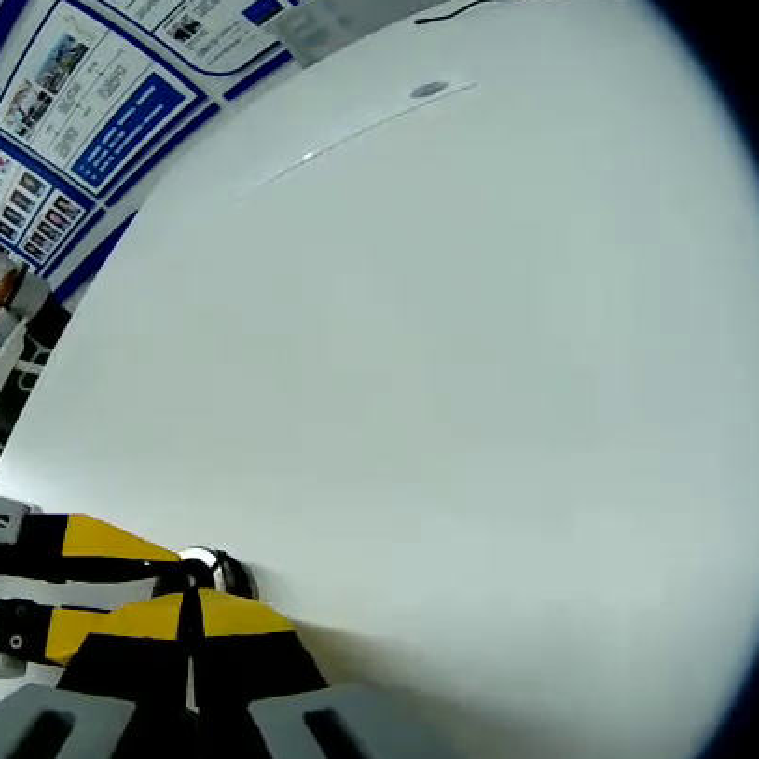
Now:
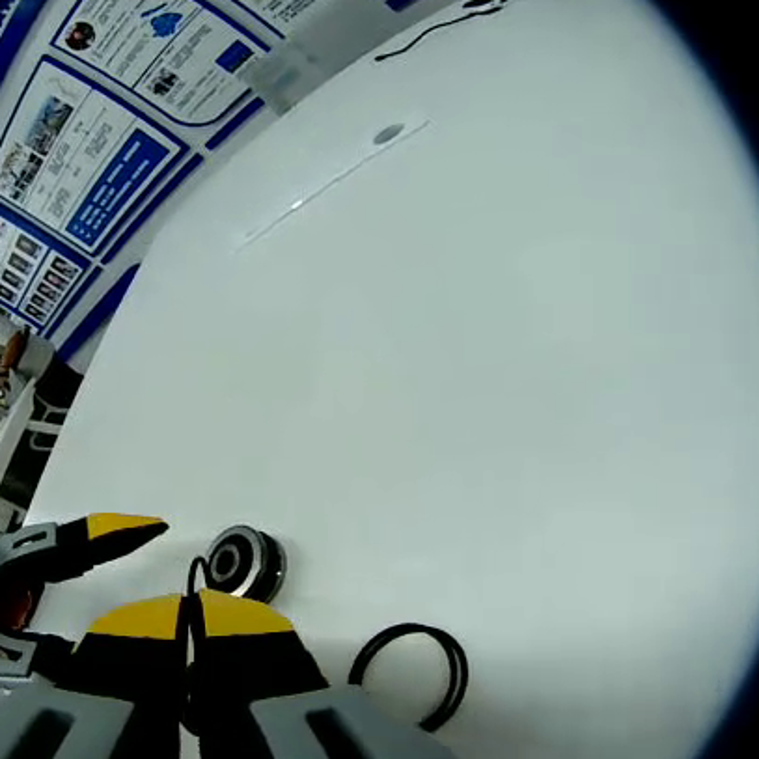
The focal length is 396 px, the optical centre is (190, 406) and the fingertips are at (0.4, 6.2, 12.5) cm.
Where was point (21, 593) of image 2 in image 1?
out of view
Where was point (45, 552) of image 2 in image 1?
[3, 546]
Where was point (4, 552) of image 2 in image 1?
out of view
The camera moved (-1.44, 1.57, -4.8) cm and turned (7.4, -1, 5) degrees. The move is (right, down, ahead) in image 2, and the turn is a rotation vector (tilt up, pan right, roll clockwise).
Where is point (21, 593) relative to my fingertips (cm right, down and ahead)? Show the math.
Match in image 1: out of view, so can't triangulate
Estimated depth ≈ 22.3 cm
Right of the camera ≈ -11.1 cm
Down from the camera ≈ 12.4 cm
Offset = (right, down, depth) - fingertips = (-11.1, 12.4, 22.3) - (0.4, 6.2, 12.5) = (-11.5, 6.2, 9.8) cm
Between the fingers? no
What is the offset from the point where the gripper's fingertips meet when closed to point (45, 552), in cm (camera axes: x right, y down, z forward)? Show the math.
Match in image 1: (3, 546)
Lens distortion: too large to triangulate
Estimated depth ≈ 21.9 cm
Right of the camera ≈ -8.8 cm
Down from the camera ≈ 9.0 cm
Offset = (right, down, depth) - fingertips = (-8.8, 9.0, 21.9) - (0.4, 6.2, 12.5) = (-9.2, 2.8, 9.4) cm
Between the fingers? no
